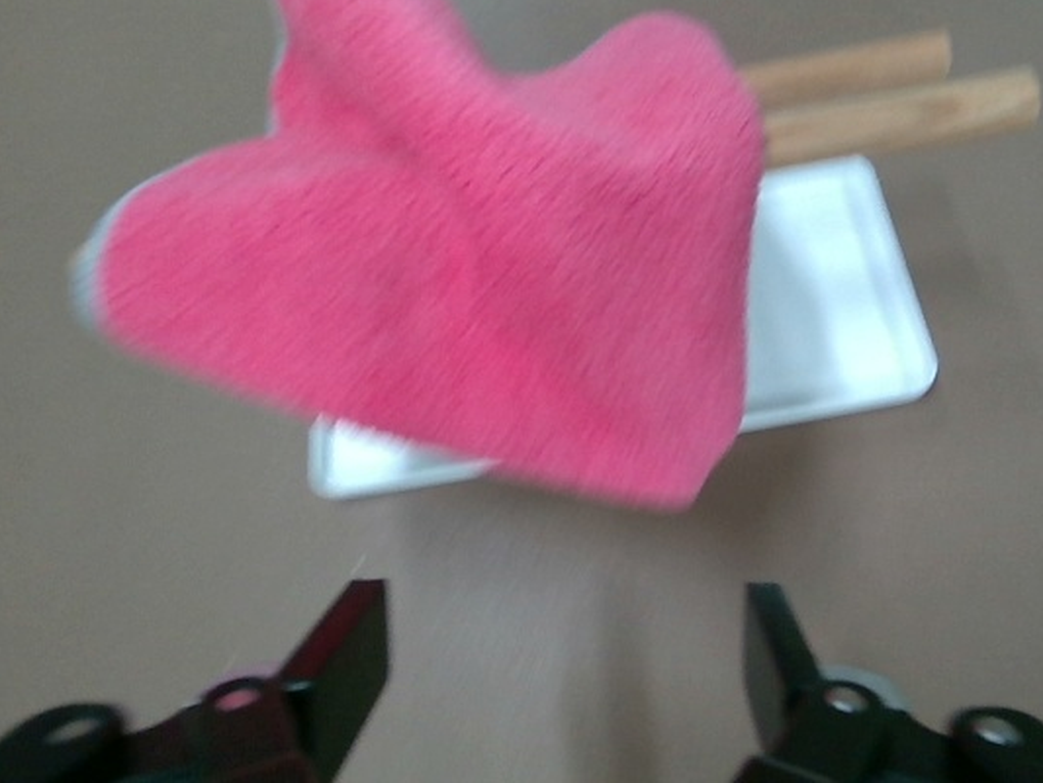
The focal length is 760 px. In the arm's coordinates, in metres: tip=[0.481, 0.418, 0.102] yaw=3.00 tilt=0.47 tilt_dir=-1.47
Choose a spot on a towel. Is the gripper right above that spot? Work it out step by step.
Towel: at (462, 255)
Where the gripper would land: (623, 609)
Gap right in the picture ~ -0.019 m
Gap up in the picture ~ 0.073 m
Picture right, in the arm's axes = (cos(yaw), sin(yaw)) = (cos(3.00), sin(3.00)) = (-0.990, 0.141)
Picture up, in the arm's axes = (-sin(yaw), cos(yaw)) = (-0.141, -0.990)
Move = gap right * picture right + gap up * picture up = -0.019 * (-0.990, 0.141) + 0.073 * (-0.141, -0.990) = (0.009, -0.075) m
Goal = tip + move = (0.481, 0.418) + (0.009, -0.075) = (0.490, 0.343) m
Distance to move = sqrt(0.009**2 + (-0.075)**2) = 0.076 m
Lined up (within 0.02 m)? 0.076 >= 0.02, so no
